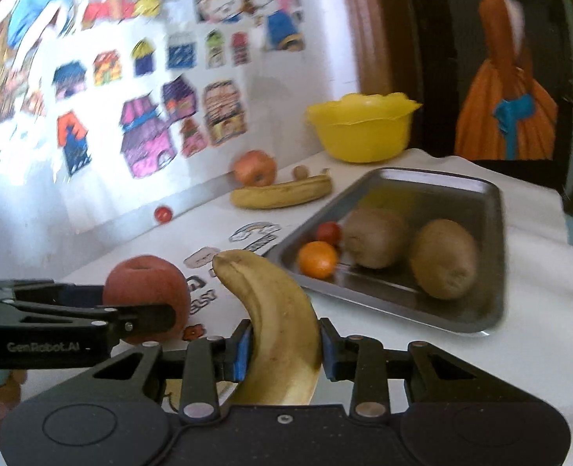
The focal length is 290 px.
[request] Check whether the distance from the camera to the spot at [75, 215] is below 20 centimetres.
[reply] No.
[request] distance camera the yellow banana seen at [278, 322]
Use centimeters. Number only.
[reply] 12.1
[request] Range to the cherry tomato seen at [329, 232]? Use centimeters. Number only.
[reply] 28.2
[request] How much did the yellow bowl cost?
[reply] I can't tell from the photo.
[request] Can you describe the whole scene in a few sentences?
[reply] A black gripper with blue parts is holding a banana above a white table. Other fruit lies on the table and in a dark tray, and there is a yellow bowl further back. Colorful pictures of houses decorate the white surface on the left.
[request] Find the depth of the metal tray seen at [490, 228]. Use centimeters. Number only.
[reply] 26.4
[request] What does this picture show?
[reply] It shows a robot gripper holding a banana at a table with fruit, a dark tray and a yellow bowl.
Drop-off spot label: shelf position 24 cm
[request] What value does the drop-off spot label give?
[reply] 24 cm
